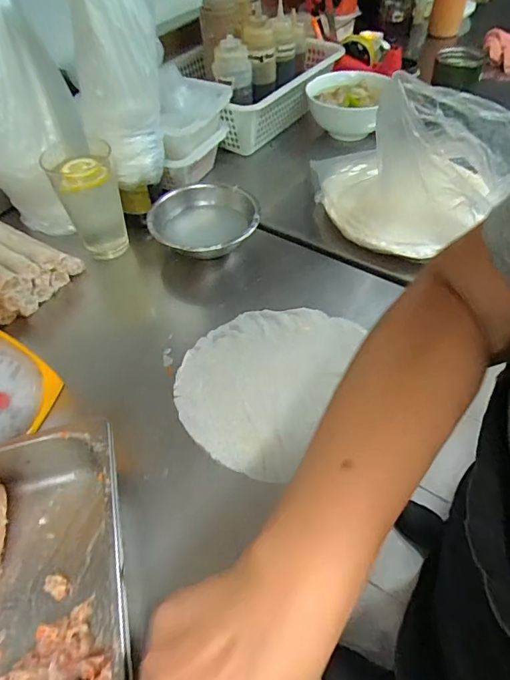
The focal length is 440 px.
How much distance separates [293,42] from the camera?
2.642 feet

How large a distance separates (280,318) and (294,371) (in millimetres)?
82

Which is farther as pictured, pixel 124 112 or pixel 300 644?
pixel 124 112

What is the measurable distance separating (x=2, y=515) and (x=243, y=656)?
288 millimetres

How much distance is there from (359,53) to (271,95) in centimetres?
30.1

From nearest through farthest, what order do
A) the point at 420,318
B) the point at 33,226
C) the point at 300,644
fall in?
the point at 300,644
the point at 420,318
the point at 33,226

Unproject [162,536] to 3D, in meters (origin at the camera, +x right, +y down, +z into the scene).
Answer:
(-0.088, 0.187, 0.419)

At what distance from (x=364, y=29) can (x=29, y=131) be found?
881mm

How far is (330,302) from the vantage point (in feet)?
1.877

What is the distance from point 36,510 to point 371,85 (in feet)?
2.879

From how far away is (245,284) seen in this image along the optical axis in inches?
23.44

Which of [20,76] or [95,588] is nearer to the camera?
[95,588]

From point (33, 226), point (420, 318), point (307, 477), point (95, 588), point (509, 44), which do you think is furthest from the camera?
point (509, 44)

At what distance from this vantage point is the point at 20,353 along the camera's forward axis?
0.447 m

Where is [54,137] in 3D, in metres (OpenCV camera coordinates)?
(-0.260, -0.262, 0.571)

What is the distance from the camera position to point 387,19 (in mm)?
1088

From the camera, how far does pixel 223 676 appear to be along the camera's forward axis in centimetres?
19.9

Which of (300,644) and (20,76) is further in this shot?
(20,76)

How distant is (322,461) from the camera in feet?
0.785

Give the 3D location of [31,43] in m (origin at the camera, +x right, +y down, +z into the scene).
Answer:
(-0.268, -0.354, 0.527)

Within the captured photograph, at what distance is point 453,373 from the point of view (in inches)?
10.24

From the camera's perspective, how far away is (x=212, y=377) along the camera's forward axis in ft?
1.630

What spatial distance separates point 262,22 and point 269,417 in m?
0.672
